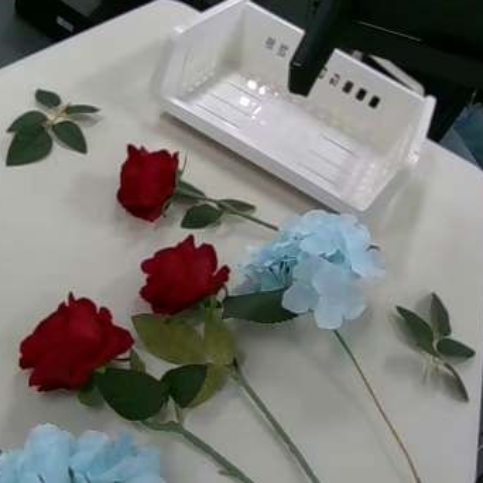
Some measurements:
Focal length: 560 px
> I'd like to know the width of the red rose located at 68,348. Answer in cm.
about 8.2 centimetres
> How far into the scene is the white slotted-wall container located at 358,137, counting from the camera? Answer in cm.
about 92.2 centimetres
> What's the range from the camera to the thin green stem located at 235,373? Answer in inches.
about 20.8 inches
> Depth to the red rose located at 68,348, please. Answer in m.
about 0.423 metres
